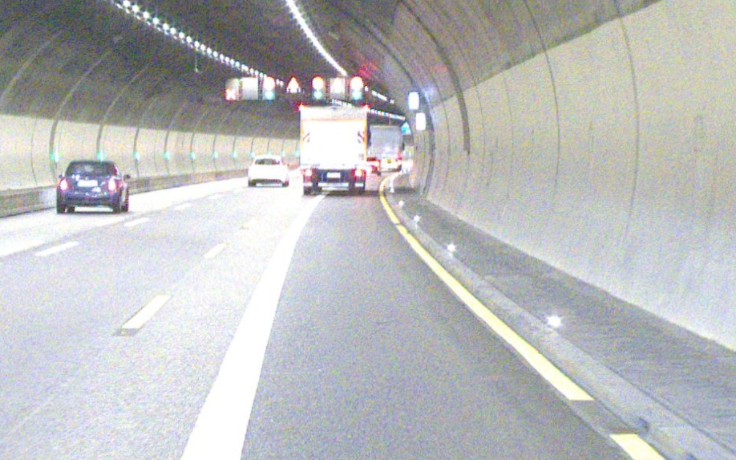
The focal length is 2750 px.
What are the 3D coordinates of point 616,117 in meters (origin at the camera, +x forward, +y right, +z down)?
(34.60, 3.13, -1.40)

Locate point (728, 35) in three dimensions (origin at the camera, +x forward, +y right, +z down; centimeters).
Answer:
(2390, 314, -168)

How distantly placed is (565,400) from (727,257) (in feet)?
20.4

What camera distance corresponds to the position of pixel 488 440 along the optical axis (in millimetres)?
15271

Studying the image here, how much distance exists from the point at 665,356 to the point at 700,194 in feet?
19.0

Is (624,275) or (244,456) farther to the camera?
(624,275)

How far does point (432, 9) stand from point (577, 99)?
86.8 ft

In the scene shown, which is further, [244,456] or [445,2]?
[445,2]

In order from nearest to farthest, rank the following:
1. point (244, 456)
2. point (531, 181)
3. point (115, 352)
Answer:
point (244, 456) → point (115, 352) → point (531, 181)

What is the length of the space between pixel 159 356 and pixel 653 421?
5800 millimetres

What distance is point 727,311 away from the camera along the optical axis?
22.7 m

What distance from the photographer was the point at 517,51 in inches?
1970

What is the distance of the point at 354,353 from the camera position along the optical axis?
22.0 metres

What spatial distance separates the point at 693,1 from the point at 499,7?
24077mm

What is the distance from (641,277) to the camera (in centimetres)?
2896

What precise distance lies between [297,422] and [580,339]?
6.71 m

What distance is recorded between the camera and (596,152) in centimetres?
3759

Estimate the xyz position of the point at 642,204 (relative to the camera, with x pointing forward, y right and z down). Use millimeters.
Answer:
(30787, 3071, -287)

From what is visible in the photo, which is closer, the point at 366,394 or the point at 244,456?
the point at 244,456

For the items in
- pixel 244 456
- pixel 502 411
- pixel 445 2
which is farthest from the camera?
pixel 445 2

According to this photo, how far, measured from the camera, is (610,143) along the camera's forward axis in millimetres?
35374

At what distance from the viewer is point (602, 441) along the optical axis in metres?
15.3

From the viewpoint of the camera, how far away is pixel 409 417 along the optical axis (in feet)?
55.1
